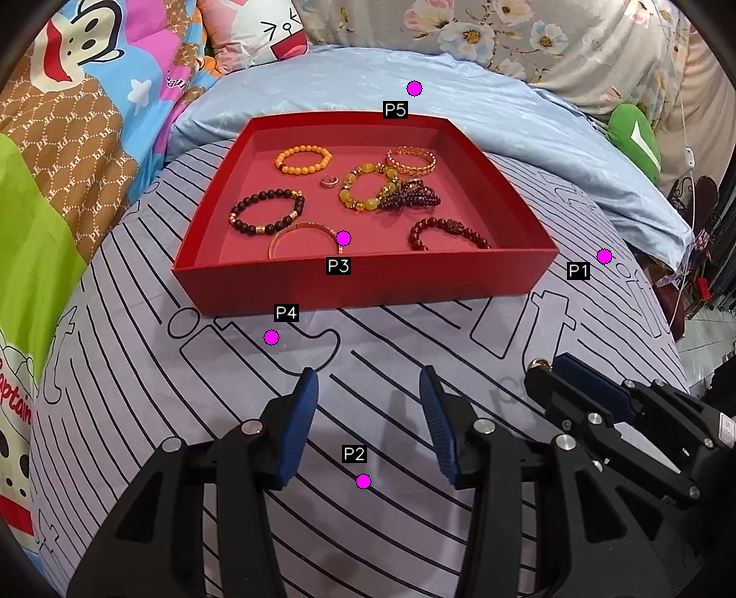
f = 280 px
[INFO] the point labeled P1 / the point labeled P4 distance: 355 millimeters
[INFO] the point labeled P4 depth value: 165 millimeters
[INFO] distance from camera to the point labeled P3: 216 millimeters
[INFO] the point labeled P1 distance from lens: 244 millimeters
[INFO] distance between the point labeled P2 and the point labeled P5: 590 millimeters
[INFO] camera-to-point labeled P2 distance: 124 millimeters
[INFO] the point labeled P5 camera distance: 426 millimeters
